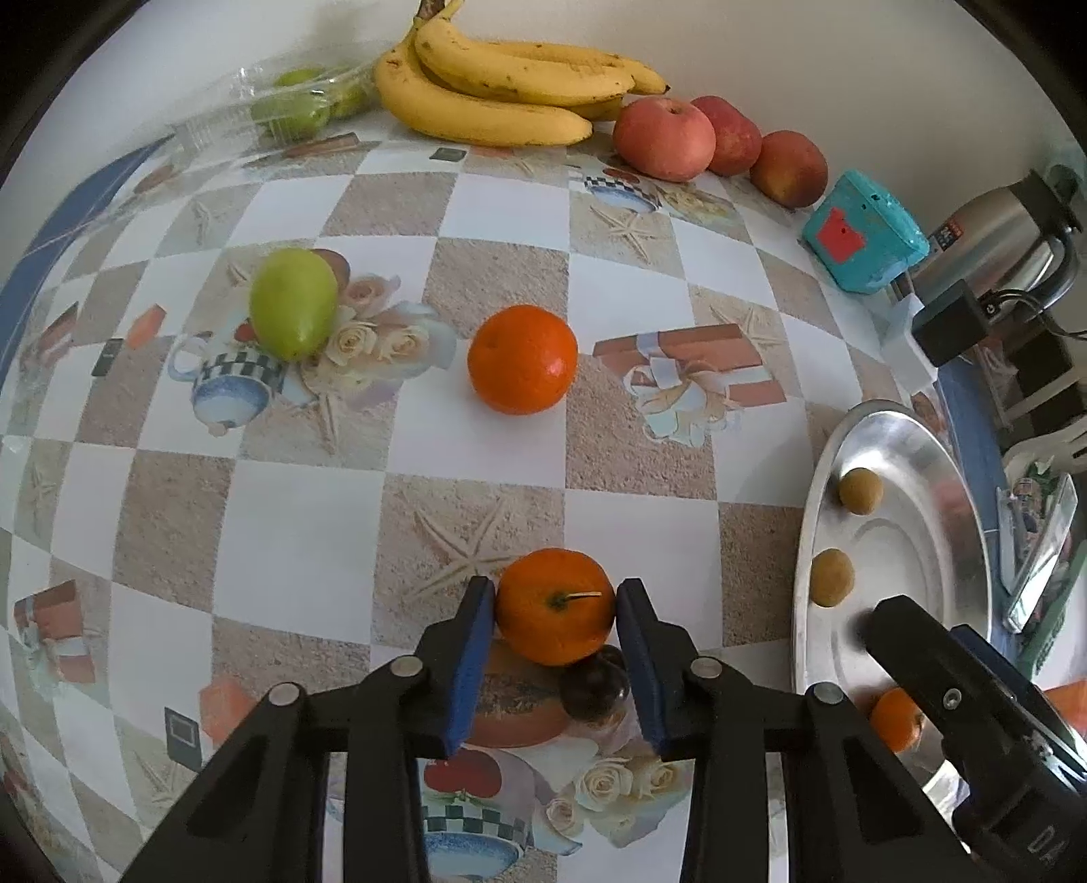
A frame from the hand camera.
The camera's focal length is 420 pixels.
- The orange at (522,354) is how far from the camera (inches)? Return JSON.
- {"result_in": 5.2}
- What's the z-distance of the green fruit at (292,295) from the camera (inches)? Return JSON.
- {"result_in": 4.8}
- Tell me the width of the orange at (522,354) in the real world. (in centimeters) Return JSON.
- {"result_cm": 3.8}
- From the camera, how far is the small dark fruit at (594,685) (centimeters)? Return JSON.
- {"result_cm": 11.6}
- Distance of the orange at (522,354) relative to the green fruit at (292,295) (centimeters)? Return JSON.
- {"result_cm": 9.1}
